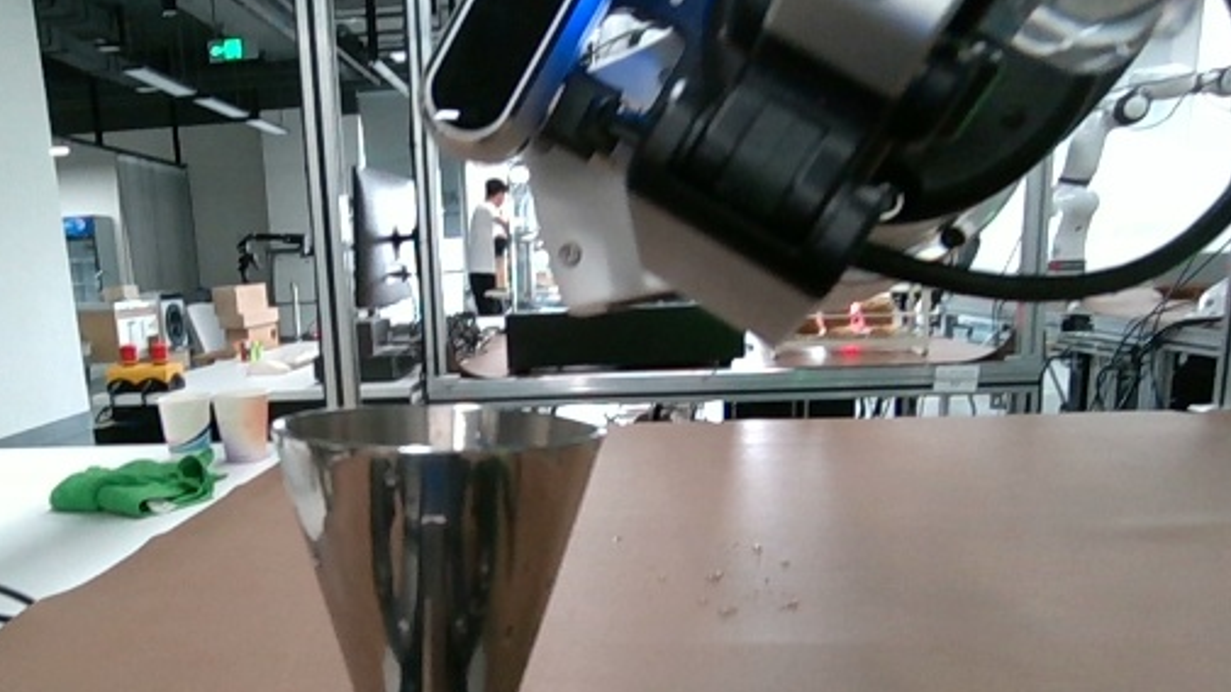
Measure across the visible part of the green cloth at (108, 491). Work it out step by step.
Actual span ~ 16.8 cm
Edges: (49, 497), (212, 481)
Span in pixels = sqrt((212 - 49)**2 + (497 - 481)**2) = 164 px
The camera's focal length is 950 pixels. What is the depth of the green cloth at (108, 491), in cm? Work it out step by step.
Distance = focal length * actual span / span in pixels = 950 * 16.8 / 164 = 97.3 cm
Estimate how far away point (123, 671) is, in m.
0.552
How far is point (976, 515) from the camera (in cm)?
78.4
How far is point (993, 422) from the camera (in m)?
1.180
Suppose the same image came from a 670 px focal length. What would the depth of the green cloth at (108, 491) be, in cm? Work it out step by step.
Distance = focal length * actual span / span in pixels = 670 * 16.8 / 164 = 68.6 cm
